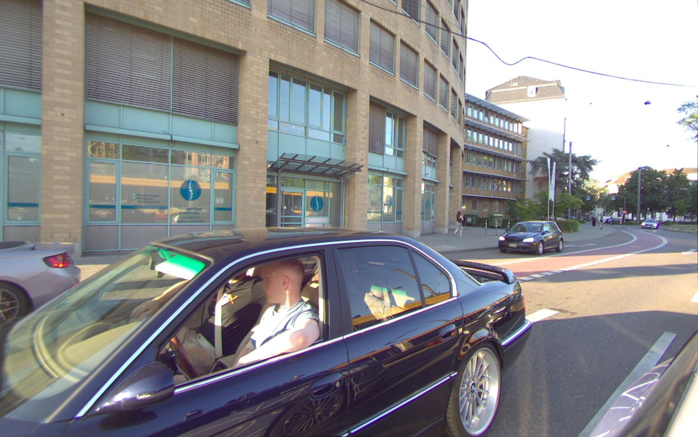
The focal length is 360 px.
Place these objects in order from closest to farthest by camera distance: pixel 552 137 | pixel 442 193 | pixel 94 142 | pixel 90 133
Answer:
pixel 90 133
pixel 94 142
pixel 442 193
pixel 552 137

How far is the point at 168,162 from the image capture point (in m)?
14.6

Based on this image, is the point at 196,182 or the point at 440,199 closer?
the point at 196,182

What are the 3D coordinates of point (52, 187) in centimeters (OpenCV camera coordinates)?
(-780, -69, 966)

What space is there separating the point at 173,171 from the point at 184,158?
10.4ft

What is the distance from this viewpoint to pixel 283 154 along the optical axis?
14693mm

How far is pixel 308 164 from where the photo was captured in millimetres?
15467

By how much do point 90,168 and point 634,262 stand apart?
59.1 ft

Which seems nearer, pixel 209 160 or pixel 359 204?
pixel 209 160

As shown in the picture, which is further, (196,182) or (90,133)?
(196,182)

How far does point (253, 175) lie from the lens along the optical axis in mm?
13015

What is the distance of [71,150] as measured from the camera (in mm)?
9870

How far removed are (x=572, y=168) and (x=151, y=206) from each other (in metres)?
53.7

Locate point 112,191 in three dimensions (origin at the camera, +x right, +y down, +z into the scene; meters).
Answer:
(-7.14, -0.70, 11.11)

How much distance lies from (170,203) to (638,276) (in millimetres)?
13844

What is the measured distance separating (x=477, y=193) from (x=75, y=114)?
4457 cm

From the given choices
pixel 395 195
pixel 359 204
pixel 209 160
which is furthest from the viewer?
pixel 395 195

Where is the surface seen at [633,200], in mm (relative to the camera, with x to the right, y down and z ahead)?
(63795, -2862, 79745)

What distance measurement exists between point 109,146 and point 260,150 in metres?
4.90

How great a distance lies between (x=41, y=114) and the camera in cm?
965

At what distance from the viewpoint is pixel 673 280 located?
28.8 ft

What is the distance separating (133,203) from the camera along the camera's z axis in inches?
450

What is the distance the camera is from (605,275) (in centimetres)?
950
